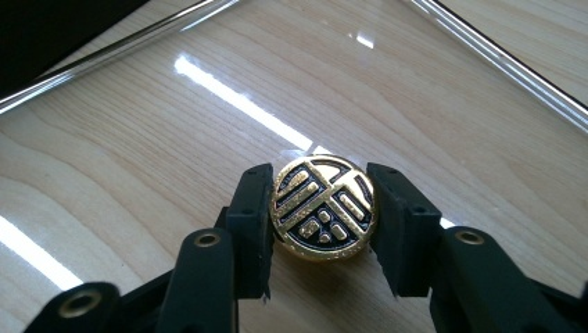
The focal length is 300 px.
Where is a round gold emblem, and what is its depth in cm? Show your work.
Location: (321, 200)
Endpoints: (322, 156), (322, 260)
Size in pixels = 260 - 156 = 104 px
True size ≈ 3.1 cm
Depth = focal length · true size / size in pixels = 300 · 3.1 / 104 = 8.9 cm
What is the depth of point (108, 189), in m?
0.12
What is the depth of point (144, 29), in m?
0.15
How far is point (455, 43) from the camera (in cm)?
15.8
